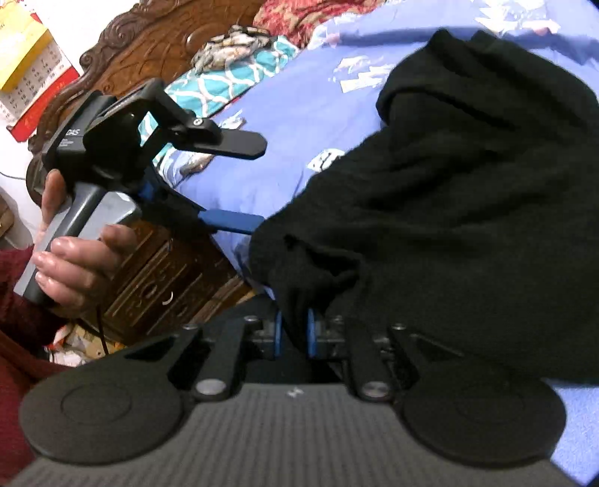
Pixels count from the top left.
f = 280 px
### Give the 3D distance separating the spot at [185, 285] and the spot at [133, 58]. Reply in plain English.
Measured point to point, the spot at [185, 285] and the spot at [133, 58] are 920 mm apart.

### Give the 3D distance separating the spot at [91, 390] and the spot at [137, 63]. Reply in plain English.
Measured point to point, the spot at [91, 390] and the spot at [137, 63] are 1115 mm apart.

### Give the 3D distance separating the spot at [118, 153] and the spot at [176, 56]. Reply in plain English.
Measured point to point, the spot at [118, 153] and the spot at [176, 56] are 978 mm apart.

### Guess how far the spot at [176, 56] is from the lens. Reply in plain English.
The spot at [176, 56] has a depth from the camera of 831 mm.

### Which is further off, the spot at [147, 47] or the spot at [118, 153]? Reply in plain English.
For the spot at [147, 47] versus the spot at [118, 153], the deeper object is the spot at [147, 47].

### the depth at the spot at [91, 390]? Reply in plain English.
Measured from the camera, the spot at [91, 390] is 47 mm away.

